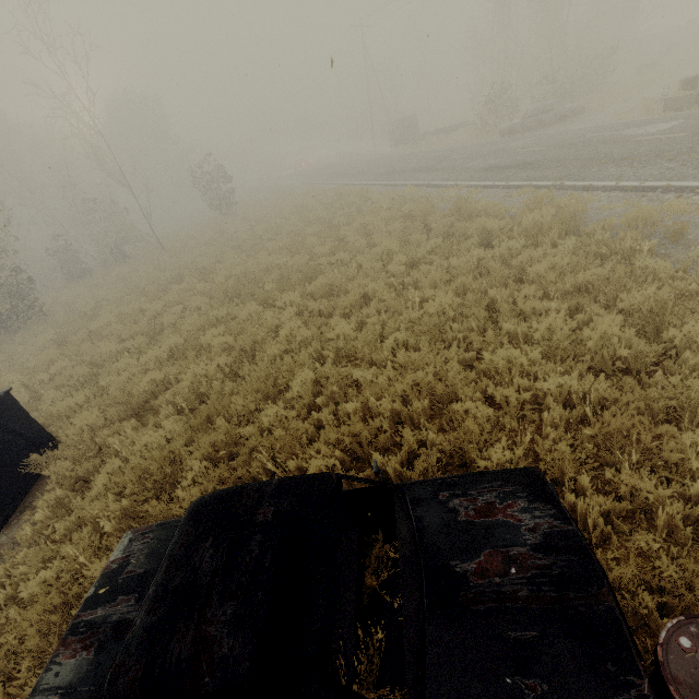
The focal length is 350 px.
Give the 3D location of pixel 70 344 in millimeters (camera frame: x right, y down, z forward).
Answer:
(-9288, -164, 11633)

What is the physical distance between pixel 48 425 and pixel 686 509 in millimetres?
10801

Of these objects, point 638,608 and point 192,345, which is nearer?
point 638,608

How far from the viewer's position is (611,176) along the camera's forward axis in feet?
30.9

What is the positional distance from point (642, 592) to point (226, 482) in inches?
169

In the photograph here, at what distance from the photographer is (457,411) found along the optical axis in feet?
15.1

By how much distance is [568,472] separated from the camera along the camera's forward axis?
3.34 m

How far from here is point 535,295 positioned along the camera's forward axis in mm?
5863

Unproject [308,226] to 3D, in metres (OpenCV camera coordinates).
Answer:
(-1.89, -5.67, 16.14)

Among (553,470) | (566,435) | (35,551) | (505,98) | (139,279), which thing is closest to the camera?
(553,470)

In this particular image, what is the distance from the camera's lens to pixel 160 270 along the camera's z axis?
19.2 metres

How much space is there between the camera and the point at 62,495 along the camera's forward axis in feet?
17.9

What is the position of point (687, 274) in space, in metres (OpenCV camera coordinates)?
(5.24, -1.16, 5.42)

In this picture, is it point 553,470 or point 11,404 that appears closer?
point 553,470

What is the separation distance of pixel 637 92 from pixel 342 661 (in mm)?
30900

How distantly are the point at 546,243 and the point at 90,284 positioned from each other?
24079 millimetres

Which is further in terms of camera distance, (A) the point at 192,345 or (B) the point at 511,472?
(A) the point at 192,345

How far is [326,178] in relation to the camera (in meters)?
31.8

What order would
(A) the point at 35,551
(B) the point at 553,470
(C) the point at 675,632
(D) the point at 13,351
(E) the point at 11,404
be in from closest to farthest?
1. (C) the point at 675,632
2. (B) the point at 553,470
3. (A) the point at 35,551
4. (E) the point at 11,404
5. (D) the point at 13,351

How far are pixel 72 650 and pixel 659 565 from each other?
4.60 m

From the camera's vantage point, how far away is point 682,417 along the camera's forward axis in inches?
146

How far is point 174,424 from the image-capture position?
19.3ft
